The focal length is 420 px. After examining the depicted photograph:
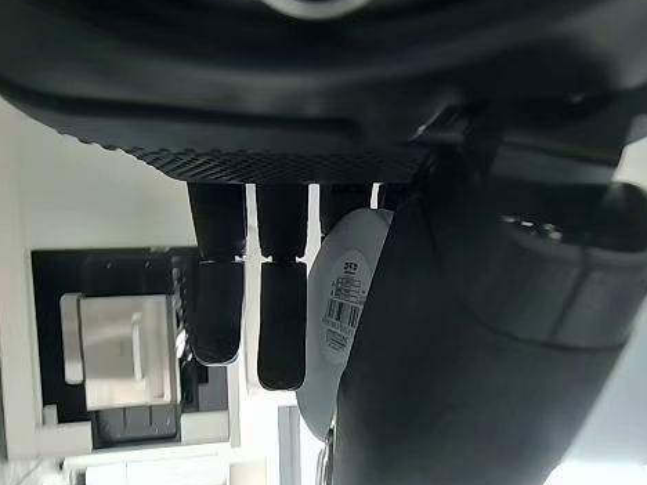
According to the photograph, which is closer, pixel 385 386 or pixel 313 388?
pixel 385 386

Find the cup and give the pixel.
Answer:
(351, 301)

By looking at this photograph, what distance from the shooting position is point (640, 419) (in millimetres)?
88

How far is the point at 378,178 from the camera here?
100 millimetres

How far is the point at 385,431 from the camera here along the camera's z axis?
0.242 feet

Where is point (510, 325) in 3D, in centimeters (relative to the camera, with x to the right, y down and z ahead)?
(2.7, 1.2, 6.1)

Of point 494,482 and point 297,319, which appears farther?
point 297,319

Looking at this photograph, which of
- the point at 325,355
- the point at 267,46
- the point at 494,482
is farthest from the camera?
the point at 325,355

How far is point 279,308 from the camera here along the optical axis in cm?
14.9

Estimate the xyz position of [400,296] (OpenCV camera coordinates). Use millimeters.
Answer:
(13, 9, 70)

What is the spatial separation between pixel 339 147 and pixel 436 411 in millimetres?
46

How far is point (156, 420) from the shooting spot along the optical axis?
3.436 ft

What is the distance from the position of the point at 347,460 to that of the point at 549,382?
0.135ft

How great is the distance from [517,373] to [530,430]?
0.46 inches

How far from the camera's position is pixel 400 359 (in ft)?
0.231

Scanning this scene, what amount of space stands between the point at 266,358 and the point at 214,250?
0.043 meters

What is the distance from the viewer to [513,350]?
62 millimetres

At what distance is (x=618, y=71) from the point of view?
0.168 feet
